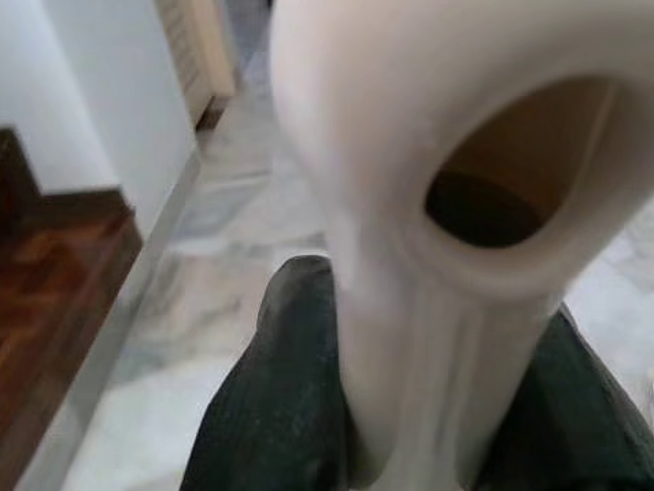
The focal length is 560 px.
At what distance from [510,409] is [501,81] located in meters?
0.037

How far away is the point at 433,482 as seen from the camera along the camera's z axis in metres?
0.070

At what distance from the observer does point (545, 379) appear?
62 millimetres

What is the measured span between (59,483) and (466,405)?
1.047 m

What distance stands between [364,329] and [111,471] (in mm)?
1029

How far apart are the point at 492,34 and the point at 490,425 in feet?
0.140

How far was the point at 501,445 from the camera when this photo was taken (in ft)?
0.208

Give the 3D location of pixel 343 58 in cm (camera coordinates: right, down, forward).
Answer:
(0.2, -1.7, 5.0)

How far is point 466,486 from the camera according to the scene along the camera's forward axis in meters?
0.073

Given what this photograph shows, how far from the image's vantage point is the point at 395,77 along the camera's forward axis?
0.048 metres

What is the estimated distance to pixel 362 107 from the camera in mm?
51

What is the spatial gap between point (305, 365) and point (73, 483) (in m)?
1.040

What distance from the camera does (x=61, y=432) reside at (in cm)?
95.1

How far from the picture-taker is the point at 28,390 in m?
0.895

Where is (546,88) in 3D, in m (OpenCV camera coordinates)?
(0.021, -0.015, 0.052)

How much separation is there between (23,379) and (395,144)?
0.999 meters

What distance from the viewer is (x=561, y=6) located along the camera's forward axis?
4.5 centimetres

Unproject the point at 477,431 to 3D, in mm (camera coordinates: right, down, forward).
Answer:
(17, 21, 63)
